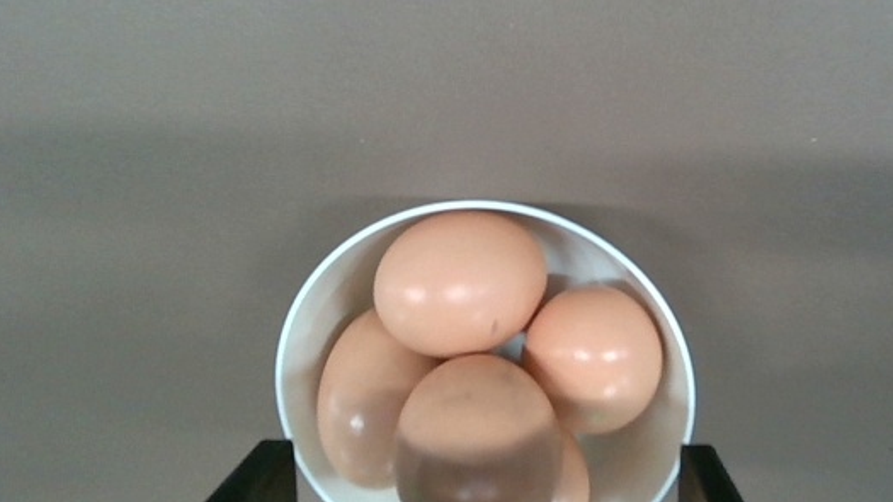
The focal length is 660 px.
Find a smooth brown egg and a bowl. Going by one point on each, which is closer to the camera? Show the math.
Smooth brown egg: at (477, 429), depth ≈ 16.2 cm
Bowl: at (637, 458), depth ≈ 20.2 cm
Comparison: 16.2 < 20.2
Answer: smooth brown egg
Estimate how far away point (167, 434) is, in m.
0.249
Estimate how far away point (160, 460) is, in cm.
25.2
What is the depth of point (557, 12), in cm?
20.3
